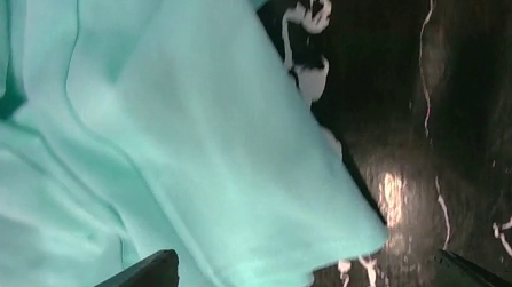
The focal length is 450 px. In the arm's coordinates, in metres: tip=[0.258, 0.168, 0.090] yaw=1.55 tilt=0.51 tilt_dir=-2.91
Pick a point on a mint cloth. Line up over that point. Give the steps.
Mint cloth: at (126, 119)
Going straight down, the gripper lands at: (325, 191)
Error right in the image: about -0.087 m
Error up in the image: about 0.036 m
Image right, in the arm's axes = (cos(yaw), sin(yaw)) = (cos(1.55), sin(1.55)) = (0.021, 1.000)
Image up, in the arm's axes = (-sin(yaw), cos(yaw)) = (-1.000, 0.021)
Move = error right * image right + error up * image up = -0.087 * (0.021, 1.000) + 0.036 * (-1.000, 0.021) = (-0.038, -0.086) m
New position = tip + move = (0.258, 0.168) + (-0.038, -0.086) = (0.220, 0.082) m
Length of the move = sqrt((-0.038)^2 + (-0.086)^2) = 0.094 m
Lined up to begin with (within 0.02 m)? 0.094 >= 0.02, so no
